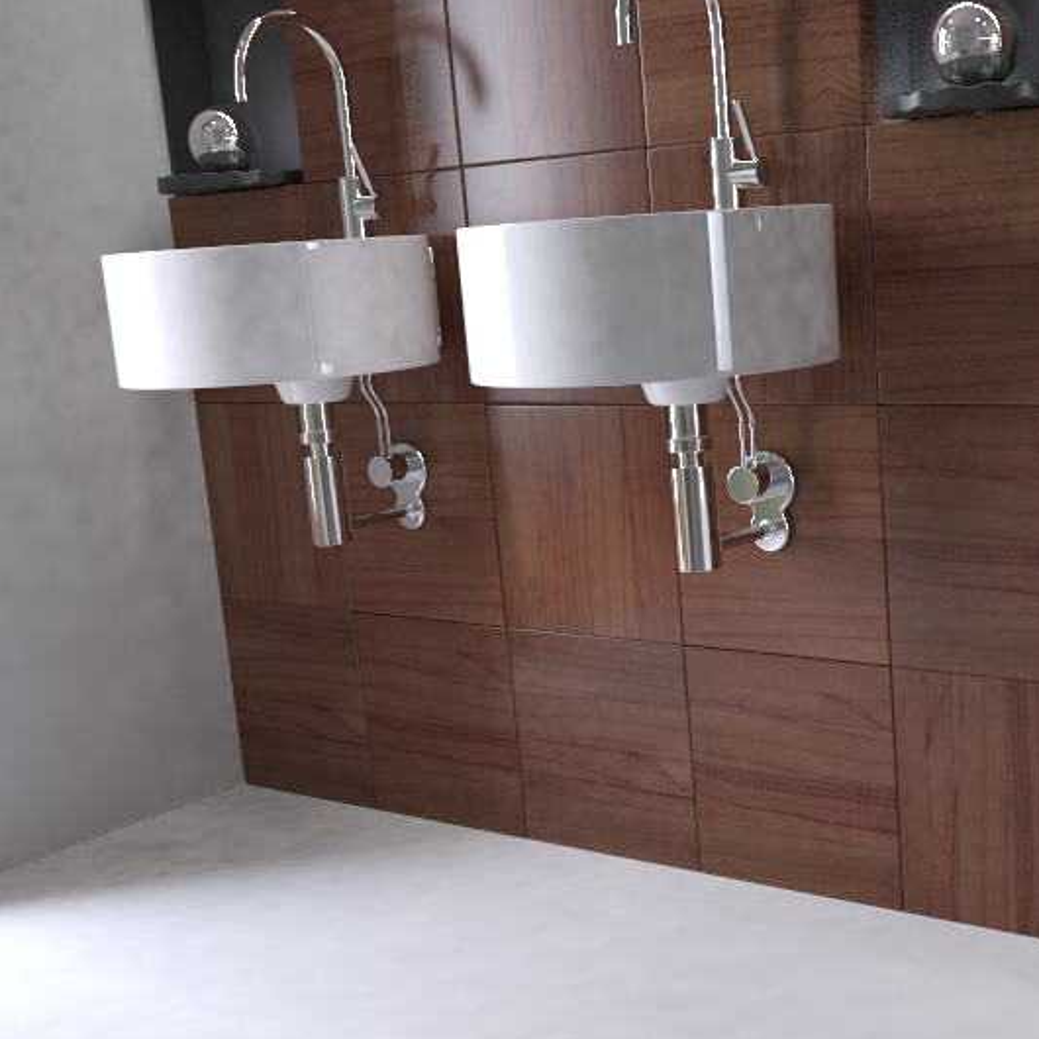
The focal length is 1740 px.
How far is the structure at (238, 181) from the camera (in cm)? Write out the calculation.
Edges: (157, 186), (302, 176)
Actual size ≈ 21.8 cm
Size in pixels = sqrt((302 - 157)^2 + (186 - 176)^2) = 145 px
Distance from the camera = focal length * actual size / size in pixels = 1740 * 21.8 / 145 = 261.6 cm
